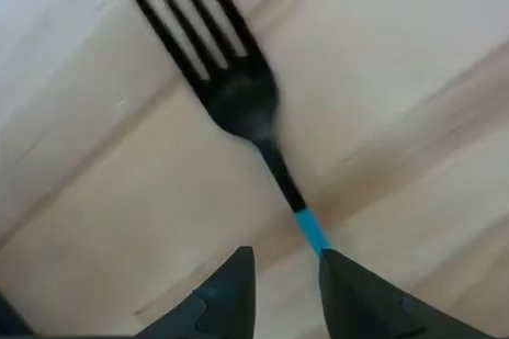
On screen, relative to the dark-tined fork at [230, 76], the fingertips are lower.
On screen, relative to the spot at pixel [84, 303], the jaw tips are higher.
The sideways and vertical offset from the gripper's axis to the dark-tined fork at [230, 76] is 1.8 centimetres to the left and 5.4 centimetres up.
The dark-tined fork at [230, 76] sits 11.4 centimetres from the camera.
